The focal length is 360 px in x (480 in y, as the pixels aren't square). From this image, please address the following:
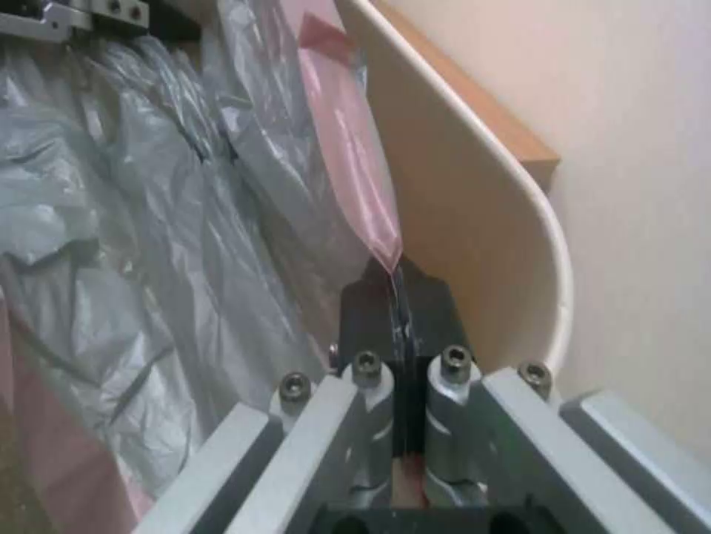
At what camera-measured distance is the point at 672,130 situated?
49.8cm

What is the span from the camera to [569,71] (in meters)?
0.56

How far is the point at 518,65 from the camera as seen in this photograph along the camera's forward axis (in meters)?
0.60

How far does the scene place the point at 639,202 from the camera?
53.1cm

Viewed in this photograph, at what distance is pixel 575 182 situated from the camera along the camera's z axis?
57.9cm

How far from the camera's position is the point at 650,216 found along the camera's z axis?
0.53 metres

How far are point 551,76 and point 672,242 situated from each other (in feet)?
0.84

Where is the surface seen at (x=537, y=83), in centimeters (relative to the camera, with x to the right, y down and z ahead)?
(30.1, -22.6, 59.1)

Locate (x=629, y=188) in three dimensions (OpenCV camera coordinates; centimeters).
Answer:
(41.3, -8.6, 53.6)

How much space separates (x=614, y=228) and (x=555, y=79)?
0.20 metres

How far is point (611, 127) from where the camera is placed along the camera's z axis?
21.24 inches

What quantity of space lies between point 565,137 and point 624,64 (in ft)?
0.34

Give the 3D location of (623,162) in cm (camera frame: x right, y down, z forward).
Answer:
(40.4, -11.7, 53.7)

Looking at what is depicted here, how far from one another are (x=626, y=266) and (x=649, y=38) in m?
0.25

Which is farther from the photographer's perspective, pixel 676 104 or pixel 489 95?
pixel 489 95

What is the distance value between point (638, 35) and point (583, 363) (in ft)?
1.27

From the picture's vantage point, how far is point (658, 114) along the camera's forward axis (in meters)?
0.50

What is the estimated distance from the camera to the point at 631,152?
0.53m

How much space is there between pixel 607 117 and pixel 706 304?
241mm

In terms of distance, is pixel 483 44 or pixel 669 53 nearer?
pixel 669 53
